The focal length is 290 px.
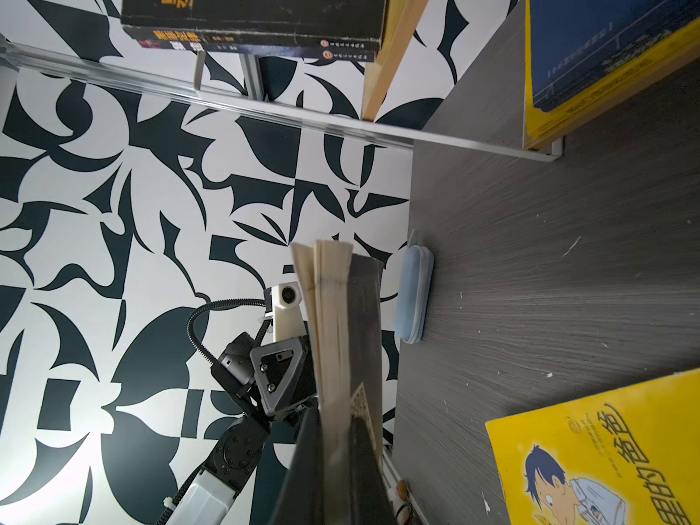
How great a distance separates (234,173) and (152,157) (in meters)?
0.184

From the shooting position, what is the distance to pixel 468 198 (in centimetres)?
46.8

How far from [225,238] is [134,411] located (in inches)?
15.68

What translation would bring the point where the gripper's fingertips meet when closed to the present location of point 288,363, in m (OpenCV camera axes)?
(-0.065, 0.053, 0.227)

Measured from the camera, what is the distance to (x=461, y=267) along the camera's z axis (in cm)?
46.1

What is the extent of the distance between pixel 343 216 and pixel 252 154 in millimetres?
268

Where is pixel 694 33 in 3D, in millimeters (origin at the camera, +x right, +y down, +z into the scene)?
(196, -122, 174)

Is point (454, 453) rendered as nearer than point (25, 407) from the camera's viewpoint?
Yes

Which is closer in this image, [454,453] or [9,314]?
[454,453]

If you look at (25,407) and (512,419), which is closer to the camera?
(512,419)

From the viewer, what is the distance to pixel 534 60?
25.5cm

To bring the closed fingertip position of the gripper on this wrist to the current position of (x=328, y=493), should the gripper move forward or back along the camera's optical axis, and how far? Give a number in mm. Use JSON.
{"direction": "back", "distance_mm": 30}

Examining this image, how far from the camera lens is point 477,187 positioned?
44.9 cm

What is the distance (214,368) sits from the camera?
1.315 ft

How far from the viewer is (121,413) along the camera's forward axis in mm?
616

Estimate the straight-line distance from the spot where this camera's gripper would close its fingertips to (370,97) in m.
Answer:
0.237

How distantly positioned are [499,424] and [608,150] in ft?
0.872

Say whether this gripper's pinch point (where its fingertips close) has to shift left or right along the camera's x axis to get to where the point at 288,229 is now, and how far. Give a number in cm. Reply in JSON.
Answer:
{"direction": "left", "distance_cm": 15.3}

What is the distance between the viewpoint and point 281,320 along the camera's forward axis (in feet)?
1.216

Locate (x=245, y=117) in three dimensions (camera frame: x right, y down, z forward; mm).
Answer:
(-265, -343, 740)

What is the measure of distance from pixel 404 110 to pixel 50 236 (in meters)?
0.835

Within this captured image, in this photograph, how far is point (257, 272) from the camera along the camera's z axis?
0.703 metres

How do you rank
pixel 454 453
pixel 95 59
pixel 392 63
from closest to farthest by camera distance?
pixel 392 63
pixel 454 453
pixel 95 59

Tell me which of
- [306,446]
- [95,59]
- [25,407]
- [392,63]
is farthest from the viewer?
[95,59]

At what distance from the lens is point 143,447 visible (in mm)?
617

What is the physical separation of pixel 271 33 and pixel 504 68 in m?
0.345

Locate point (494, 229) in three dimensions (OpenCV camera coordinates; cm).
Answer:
(19.1, -4.0, 39.6)
